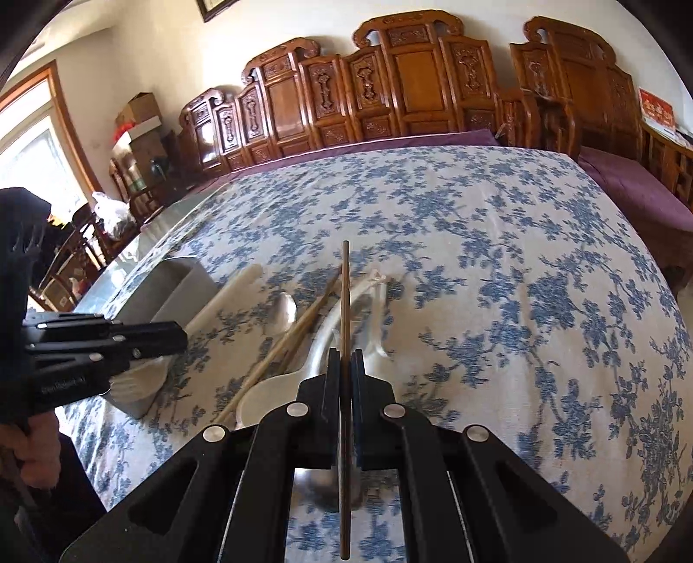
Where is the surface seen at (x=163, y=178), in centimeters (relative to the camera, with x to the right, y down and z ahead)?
(-131.5, -82.6, 146.9)

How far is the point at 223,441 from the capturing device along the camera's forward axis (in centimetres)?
6.4

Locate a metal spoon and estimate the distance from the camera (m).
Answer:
(284, 310), 0.263 m

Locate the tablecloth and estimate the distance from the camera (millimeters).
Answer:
(520, 260), 224 millimeters

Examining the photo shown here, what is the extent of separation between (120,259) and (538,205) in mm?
1110

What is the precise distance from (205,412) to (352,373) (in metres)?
0.174

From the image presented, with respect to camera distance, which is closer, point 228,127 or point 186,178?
point 228,127

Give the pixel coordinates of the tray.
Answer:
(173, 286)

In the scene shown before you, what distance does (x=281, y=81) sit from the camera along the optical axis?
1.077m

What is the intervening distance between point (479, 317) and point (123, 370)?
24.8 cm

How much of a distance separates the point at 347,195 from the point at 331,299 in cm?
23.5

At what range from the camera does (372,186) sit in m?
0.422

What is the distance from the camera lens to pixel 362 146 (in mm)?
1053

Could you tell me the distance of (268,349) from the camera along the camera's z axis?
0.232 metres

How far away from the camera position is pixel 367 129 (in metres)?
1.102

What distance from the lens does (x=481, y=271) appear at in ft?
0.753

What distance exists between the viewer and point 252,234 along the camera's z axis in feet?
1.322

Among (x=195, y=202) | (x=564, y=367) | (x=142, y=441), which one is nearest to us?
(x=564, y=367)

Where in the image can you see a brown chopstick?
(345, 295)

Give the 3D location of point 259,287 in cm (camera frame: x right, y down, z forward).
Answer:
(-10.0, -0.6, 30.3)

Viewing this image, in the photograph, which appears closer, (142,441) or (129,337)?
(129,337)
